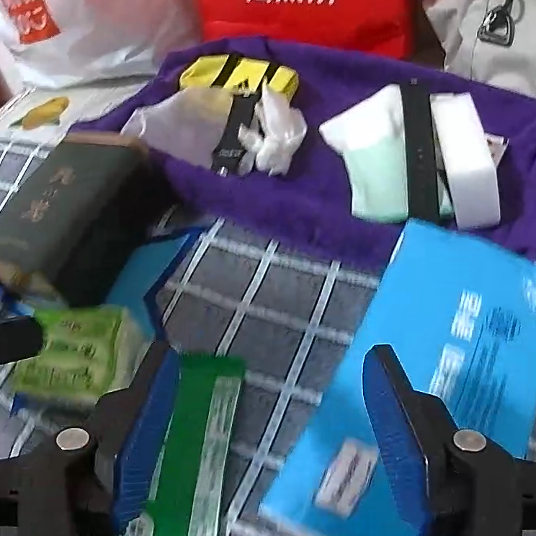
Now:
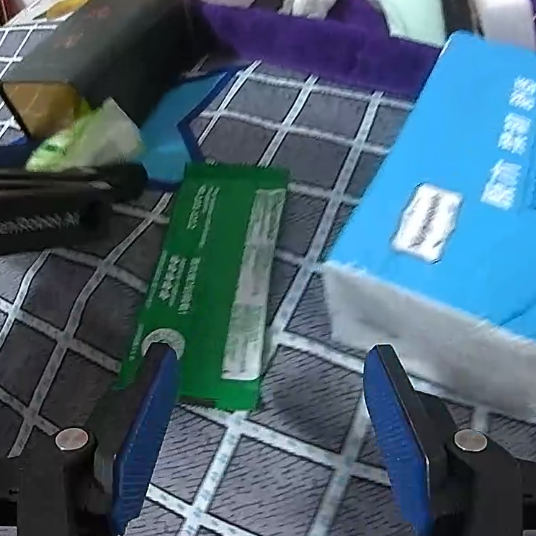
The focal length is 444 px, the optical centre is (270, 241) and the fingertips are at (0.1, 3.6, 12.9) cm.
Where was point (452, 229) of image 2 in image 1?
[370, 485]
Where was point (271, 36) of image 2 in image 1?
[233, 205]
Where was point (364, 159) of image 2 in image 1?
[316, 346]
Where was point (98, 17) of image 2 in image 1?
[62, 182]
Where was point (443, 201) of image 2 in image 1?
[366, 456]
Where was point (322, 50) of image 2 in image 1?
[282, 221]
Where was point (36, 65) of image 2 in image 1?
[4, 240]
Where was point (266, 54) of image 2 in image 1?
[229, 215]
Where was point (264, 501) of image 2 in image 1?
out of view
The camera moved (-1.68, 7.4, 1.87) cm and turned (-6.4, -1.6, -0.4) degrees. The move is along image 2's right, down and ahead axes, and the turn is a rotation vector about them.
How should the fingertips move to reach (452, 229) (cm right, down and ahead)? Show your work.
Same point in image 1: (370, 485)
Lens distortion: too large to triangulate
Depth ≈ 12.6 cm
Right of the camera ≈ 5.5 cm
Down from the camera ≈ -0.4 cm
Offset = (right, down, depth) − fingertips = (5.5, -0.4, 12.6) − (0.1, 3.6, 12.9) = (5.4, -4.0, -0.3) cm
Would closing now pinch that exact spot? no
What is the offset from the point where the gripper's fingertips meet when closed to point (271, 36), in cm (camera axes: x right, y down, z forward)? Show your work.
Same point in image 1: (233, 205)
Lens distortion: too large to triangulate
Depth ≈ 26.3 cm
Right of the camera ≈ 0.1 cm
Down from the camera ≈ -13.1 cm
Offset = (right, down, depth) − fingertips = (0.1, -13.1, 26.3) − (0.1, 3.6, 12.9) = (0.0, -16.7, 13.4) cm
Would closing now pinch that exact spot? no
